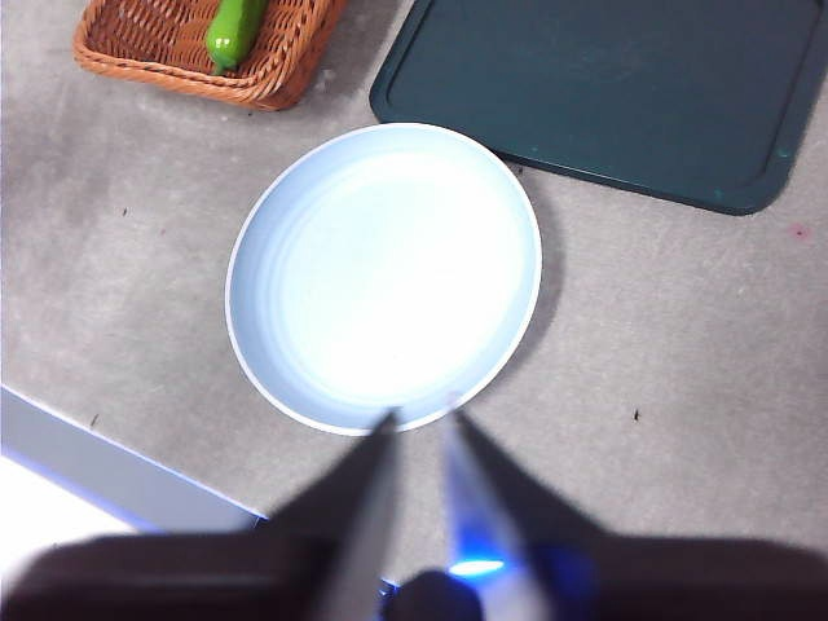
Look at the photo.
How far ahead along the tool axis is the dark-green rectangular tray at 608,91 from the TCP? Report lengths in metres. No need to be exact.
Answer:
That'd be 0.29 m.
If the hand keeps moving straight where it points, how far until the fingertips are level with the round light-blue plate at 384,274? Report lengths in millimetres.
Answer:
Approximately 256 mm.
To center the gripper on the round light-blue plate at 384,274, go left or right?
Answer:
Easy: left.
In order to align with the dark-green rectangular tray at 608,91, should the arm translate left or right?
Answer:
Right, judging by the image.
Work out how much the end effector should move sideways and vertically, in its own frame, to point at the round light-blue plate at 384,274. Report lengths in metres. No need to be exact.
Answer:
It's 0.03 m left and 0.04 m down.
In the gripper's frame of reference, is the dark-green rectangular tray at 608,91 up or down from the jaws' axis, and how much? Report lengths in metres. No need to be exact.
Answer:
It's 0.07 m up.
